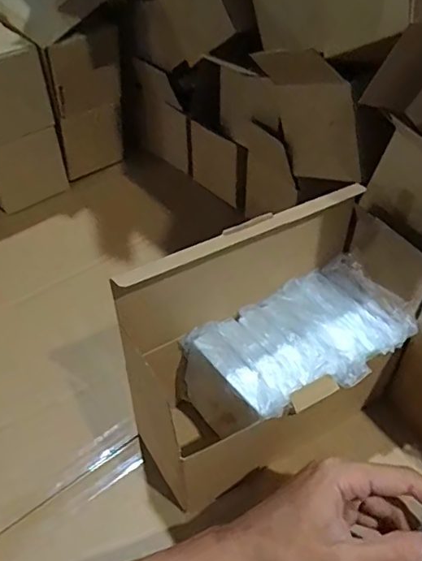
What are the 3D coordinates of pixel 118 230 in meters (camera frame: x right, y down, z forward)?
(-0.113, -0.060, 0.623)

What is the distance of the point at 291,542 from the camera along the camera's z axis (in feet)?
0.980

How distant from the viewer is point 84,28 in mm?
601

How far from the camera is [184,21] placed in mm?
637

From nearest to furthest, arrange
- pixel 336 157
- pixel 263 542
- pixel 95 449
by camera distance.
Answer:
pixel 263 542 → pixel 95 449 → pixel 336 157

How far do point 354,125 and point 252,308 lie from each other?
0.189m

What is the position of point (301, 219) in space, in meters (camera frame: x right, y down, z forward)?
(0.066, -0.045, 0.375)

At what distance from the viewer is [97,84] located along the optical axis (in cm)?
67.0

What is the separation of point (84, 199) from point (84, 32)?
0.651 feet

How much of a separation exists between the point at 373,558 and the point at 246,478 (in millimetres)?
144

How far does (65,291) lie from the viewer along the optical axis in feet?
1.949

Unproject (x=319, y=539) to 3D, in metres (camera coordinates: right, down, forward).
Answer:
(0.063, 0.151, 0.295)

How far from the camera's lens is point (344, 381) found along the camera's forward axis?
0.372 meters

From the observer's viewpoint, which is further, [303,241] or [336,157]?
[336,157]

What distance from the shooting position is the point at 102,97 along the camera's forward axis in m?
0.709

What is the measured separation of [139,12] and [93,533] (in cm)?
52.7

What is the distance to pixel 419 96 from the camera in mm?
401

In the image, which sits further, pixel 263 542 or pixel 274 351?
pixel 274 351

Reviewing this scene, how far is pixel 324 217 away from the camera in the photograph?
15.89 inches

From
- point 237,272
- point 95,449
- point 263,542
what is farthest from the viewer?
point 95,449

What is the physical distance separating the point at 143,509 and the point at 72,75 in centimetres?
50.3

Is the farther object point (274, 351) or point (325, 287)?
point (325, 287)

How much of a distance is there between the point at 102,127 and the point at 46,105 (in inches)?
8.63
